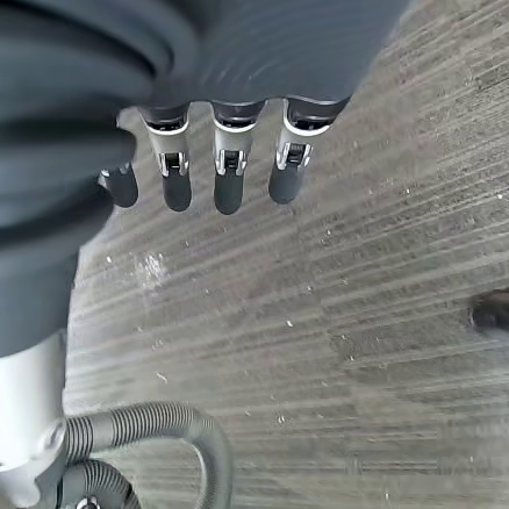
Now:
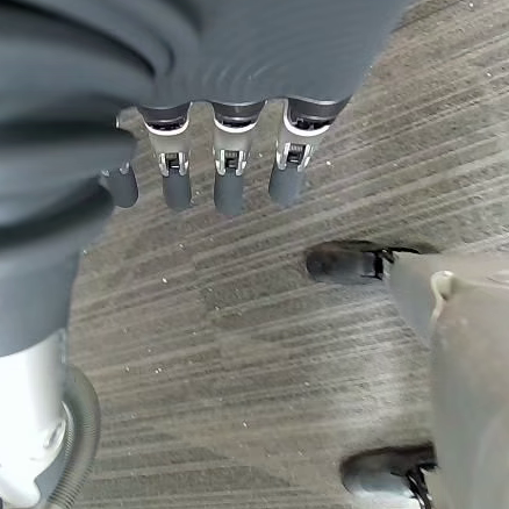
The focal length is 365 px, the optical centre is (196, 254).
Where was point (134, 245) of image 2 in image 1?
[256, 284]
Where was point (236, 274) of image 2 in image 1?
[377, 322]
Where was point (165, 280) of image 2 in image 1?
[290, 324]
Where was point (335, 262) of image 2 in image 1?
out of view
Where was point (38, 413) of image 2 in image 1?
on the gripper
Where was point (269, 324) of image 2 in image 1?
[420, 383]
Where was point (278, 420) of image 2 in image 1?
[432, 498]
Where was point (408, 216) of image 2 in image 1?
out of view
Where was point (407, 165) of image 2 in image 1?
out of view
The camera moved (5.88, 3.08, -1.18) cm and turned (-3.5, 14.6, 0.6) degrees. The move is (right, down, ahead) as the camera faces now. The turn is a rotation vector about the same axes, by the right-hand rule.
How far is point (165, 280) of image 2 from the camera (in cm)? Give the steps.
In image 1: (290, 324)
Lens distortion: small
Without the rotation = (290, 324) rotated by (3.5, -14.6, -0.6) degrees = (195, 299)
Disparity in x = 195 − 165 = 30 px
Pixels from centre = 195 − 196 = -1 px
Depth = (focal length × move right − pixels from centre × move ahead) ÷ disparity = (365 × 5.88 − (-1) × (-1.18)) ÷ 30 = (2146.2 − 1.18) ÷ 30 = 2145.02 ÷ 30 = 71.5 cm
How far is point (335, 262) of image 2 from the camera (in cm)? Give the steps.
In image 1: out of view, so can't triangulate
Depth ≈ 56.6 cm
